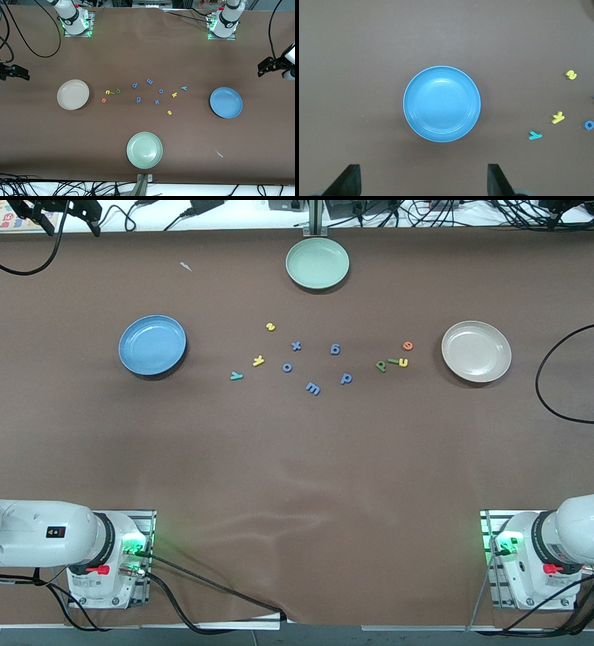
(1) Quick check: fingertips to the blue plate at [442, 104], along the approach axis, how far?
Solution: roughly 400 mm
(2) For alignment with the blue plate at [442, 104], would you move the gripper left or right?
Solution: right
